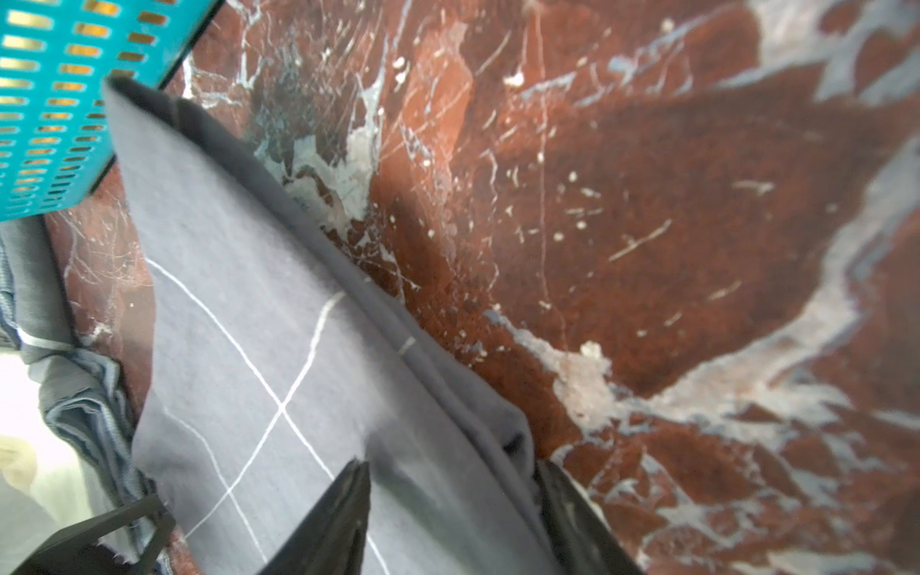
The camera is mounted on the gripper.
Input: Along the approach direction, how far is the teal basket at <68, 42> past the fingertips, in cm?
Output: roughly 7.6 centimetres
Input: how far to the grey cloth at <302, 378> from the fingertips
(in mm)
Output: roughly 60 millimetres
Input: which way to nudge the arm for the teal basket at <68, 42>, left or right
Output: left
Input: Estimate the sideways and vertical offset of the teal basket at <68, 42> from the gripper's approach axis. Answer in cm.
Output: 13.8 centimetres left / 11.0 centimetres up
